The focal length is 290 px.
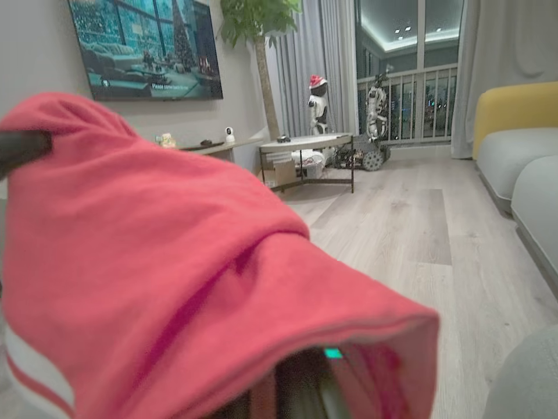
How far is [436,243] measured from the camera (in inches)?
54.73

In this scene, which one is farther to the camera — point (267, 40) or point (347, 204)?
point (267, 40)

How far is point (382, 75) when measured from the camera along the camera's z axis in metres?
3.021

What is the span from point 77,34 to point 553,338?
212.5cm

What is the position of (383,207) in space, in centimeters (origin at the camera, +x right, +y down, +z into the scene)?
(68.3, -1.0, 194.2)

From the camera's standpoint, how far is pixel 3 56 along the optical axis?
1.248 meters

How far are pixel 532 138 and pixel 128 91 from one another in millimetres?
2395

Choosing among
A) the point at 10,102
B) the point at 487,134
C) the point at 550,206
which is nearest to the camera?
the point at 550,206

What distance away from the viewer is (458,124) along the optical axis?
300.8 cm

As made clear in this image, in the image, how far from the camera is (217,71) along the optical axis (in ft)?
7.979

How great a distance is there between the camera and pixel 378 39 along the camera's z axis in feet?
11.326

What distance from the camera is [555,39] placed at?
2.418 meters

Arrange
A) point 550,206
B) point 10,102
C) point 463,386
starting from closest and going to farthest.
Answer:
point 463,386 → point 550,206 → point 10,102

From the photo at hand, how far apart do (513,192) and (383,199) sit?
2.463 ft

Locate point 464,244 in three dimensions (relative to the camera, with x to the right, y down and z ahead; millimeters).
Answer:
(833, 157, 1348)

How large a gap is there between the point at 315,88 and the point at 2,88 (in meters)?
2.733

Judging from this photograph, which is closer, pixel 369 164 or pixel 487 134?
pixel 487 134

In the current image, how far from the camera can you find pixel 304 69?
11.025 ft

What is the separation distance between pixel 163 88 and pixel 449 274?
197.8cm

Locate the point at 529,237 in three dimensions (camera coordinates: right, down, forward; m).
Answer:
(0.985, 0.111, 1.182)

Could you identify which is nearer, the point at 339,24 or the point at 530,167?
the point at 530,167

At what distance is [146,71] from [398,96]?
2796 millimetres

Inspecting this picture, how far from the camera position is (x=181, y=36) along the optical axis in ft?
6.857
